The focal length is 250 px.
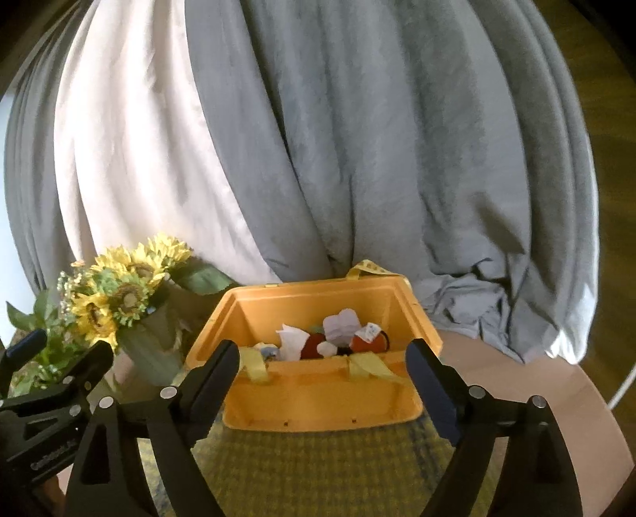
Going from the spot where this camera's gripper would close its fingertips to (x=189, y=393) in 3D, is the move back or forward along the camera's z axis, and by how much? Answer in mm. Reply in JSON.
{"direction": "back", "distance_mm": 61}

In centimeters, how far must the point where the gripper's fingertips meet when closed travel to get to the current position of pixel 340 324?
23.8

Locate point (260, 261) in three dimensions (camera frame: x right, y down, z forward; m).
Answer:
(-0.133, -0.027, 0.520)

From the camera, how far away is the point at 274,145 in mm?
323

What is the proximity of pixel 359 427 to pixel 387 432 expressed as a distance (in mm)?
41

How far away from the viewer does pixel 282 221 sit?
1.284ft

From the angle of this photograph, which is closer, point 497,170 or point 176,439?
point 176,439

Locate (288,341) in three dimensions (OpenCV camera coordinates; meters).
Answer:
(-0.056, 0.112, 0.396)

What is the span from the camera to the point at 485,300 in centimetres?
40.9

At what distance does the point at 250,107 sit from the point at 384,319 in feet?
1.339

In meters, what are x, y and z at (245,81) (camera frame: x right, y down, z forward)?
(-0.113, -0.286, 0.268)

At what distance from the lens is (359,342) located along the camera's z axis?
27.1 centimetres

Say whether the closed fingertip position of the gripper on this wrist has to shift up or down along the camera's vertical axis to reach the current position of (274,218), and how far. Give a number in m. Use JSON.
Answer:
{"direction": "up", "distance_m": 0.128}

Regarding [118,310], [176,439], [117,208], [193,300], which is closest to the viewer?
[176,439]

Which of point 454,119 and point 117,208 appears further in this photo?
point 117,208

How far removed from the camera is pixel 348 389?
0.259m

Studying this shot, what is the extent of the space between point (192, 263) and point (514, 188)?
0.575 metres

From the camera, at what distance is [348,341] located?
1.134ft

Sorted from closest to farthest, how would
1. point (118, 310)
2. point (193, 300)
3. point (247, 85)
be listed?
point (118, 310) < point (247, 85) < point (193, 300)

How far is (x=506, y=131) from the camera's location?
0.235 m

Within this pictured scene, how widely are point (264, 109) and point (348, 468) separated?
500mm

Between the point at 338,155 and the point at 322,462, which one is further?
the point at 338,155

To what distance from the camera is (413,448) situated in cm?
24.6

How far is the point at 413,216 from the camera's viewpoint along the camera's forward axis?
377 millimetres

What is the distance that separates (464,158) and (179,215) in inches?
19.46

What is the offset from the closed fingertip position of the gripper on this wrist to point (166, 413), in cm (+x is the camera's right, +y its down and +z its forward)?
(-5.0, 0.7, -7.3)

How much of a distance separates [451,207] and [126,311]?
525 millimetres
